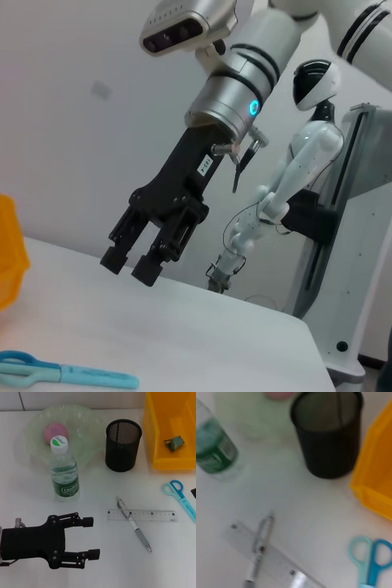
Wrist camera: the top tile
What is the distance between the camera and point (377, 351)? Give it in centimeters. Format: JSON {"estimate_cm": 275.7}
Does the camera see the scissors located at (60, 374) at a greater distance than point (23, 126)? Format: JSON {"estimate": false}
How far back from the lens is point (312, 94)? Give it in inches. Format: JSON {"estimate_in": 79.1}
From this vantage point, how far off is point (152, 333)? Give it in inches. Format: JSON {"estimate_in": 21.8}
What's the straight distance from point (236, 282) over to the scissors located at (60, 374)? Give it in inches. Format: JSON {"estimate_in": 80.8}
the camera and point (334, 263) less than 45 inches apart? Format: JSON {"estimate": false}
